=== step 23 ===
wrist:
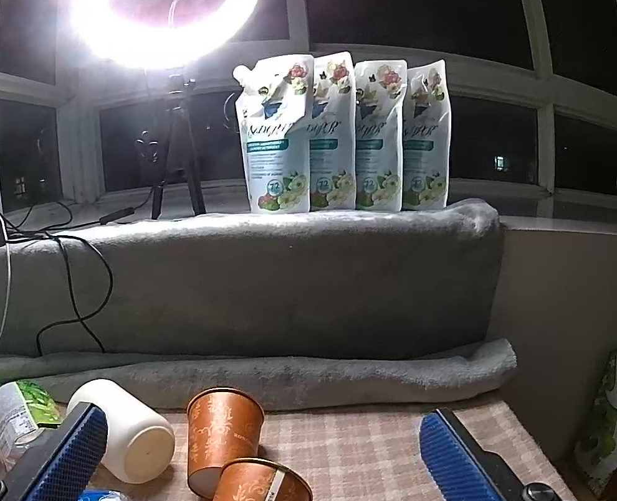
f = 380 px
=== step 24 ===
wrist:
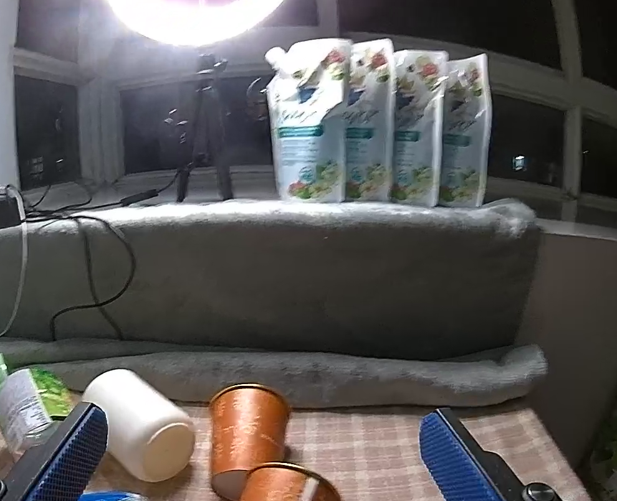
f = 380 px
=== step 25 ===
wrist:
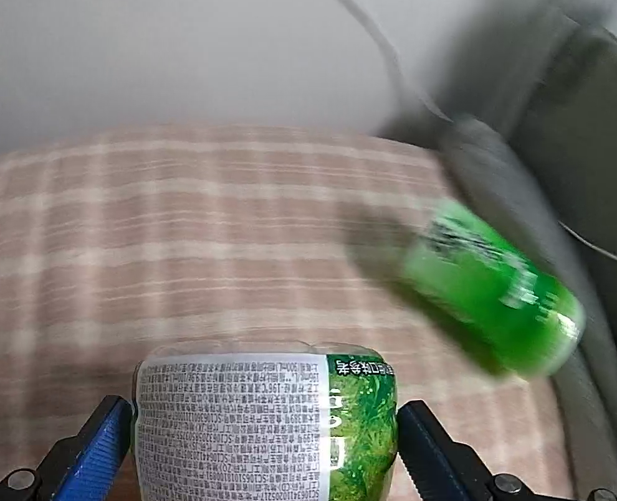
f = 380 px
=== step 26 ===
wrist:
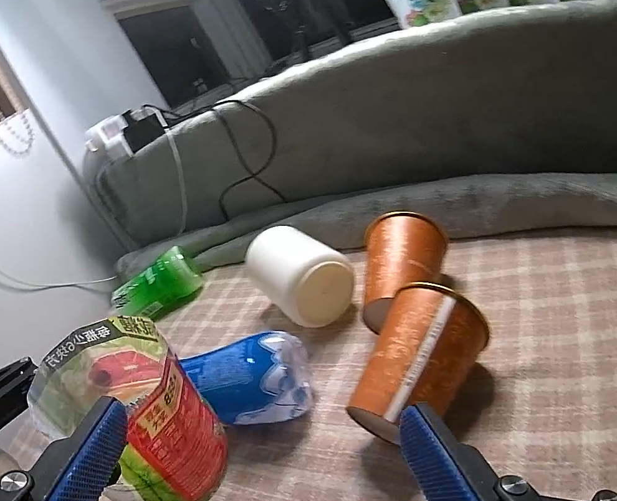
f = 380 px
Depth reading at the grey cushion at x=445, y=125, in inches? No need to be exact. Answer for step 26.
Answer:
Around 14 in.
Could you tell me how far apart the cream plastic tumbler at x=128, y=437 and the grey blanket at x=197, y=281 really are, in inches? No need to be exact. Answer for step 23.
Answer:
Best guess: 7 in.
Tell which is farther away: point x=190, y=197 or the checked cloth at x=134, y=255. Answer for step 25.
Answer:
My answer is point x=190, y=197.
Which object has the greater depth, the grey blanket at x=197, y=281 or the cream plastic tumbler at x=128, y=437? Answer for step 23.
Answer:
The grey blanket.
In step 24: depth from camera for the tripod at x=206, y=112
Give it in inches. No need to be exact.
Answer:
Roughly 18 in from the viewpoint.
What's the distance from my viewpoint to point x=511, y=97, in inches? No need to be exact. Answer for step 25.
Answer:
It's roughly 13 in from the lens.
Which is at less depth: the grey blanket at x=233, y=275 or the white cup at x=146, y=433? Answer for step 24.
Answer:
Should be the white cup.
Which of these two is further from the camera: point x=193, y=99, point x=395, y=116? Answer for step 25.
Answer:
I'd go with point x=395, y=116.
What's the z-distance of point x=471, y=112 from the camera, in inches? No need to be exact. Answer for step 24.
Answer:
Looks like 19 in.
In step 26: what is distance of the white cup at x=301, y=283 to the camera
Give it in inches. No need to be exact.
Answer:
The white cup at x=301, y=283 sits about 12 in away.
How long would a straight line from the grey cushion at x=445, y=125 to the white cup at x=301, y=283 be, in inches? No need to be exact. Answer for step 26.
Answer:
Estimated: 8 in.
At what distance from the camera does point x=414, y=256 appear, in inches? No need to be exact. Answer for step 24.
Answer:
It's roughly 16 in from the lens.
